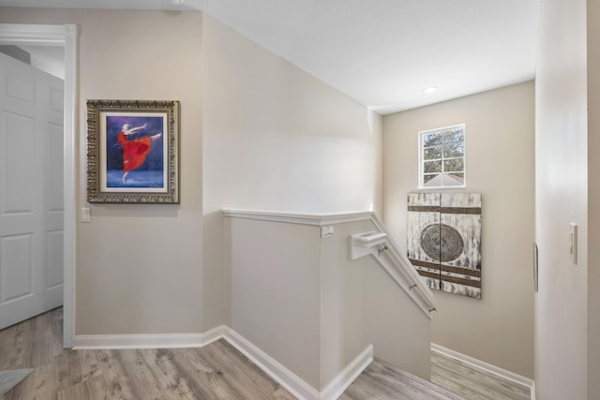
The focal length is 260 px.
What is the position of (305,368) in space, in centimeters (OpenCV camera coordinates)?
(3, 97, 148)

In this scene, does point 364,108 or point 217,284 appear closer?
point 217,284

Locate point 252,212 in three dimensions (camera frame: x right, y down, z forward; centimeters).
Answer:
(-34, 9, 185)

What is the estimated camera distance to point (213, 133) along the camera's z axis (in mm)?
2084

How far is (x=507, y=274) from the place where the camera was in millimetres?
3270

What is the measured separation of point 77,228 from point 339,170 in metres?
2.86

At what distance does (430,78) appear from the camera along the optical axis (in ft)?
10.2

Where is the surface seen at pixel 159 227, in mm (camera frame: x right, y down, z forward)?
(-1075, 209, 1975)

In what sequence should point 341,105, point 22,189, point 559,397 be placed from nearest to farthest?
1. point 559,397
2. point 22,189
3. point 341,105

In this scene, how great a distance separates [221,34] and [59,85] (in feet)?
5.99

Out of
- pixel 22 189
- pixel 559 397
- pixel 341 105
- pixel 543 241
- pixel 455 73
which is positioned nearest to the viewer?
pixel 559 397

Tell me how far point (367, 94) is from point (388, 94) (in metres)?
0.28

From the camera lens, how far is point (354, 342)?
1.68 m

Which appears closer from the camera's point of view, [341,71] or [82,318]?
[82,318]

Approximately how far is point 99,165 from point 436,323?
14.8 feet

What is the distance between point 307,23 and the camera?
217 cm

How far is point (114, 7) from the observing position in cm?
193

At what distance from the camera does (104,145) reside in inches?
76.6

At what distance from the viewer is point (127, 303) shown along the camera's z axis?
77.2 inches

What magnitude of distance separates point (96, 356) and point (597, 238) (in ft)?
8.90

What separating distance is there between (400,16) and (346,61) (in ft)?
2.55

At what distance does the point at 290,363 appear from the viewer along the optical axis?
1.57m

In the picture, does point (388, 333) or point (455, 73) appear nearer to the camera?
point (388, 333)
